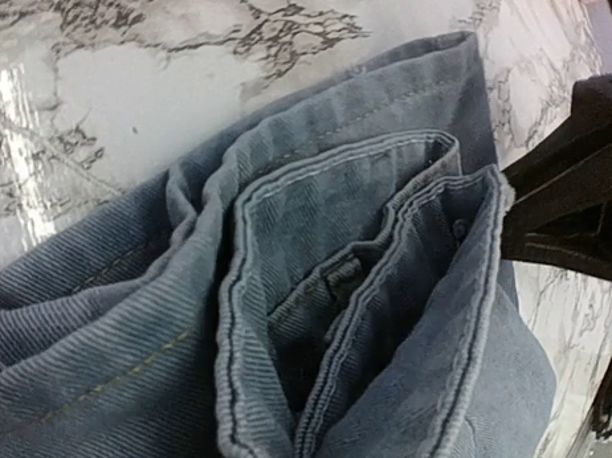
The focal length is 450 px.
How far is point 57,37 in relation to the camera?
0.10m

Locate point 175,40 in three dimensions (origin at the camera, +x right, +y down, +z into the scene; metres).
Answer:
(-0.038, -0.056, 0.121)

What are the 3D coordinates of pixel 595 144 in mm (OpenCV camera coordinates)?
(112, -33, 146)

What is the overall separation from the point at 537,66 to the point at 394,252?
273 millimetres

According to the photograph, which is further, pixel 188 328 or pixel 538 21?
pixel 538 21

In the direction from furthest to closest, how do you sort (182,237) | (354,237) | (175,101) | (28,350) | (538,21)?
(538,21) → (354,237) → (175,101) → (182,237) → (28,350)

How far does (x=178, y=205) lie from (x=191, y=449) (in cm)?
5.8

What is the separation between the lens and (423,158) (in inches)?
6.27

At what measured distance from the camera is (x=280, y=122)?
132mm

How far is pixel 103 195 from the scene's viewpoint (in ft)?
0.35

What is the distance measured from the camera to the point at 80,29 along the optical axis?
102mm

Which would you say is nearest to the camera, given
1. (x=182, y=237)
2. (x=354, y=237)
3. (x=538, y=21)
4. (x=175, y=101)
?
(x=182, y=237)

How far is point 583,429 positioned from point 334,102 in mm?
464

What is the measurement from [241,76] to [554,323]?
300 millimetres

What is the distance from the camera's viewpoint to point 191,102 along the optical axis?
12.4 centimetres

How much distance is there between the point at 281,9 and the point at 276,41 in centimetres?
1.4

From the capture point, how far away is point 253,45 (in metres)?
0.14

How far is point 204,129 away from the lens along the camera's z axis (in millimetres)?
127

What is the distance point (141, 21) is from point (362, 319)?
0.344 ft

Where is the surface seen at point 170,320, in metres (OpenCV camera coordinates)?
(-0.027, 0.018, 0.086)

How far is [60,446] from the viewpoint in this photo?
70 millimetres

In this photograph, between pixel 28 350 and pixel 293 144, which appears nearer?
pixel 28 350
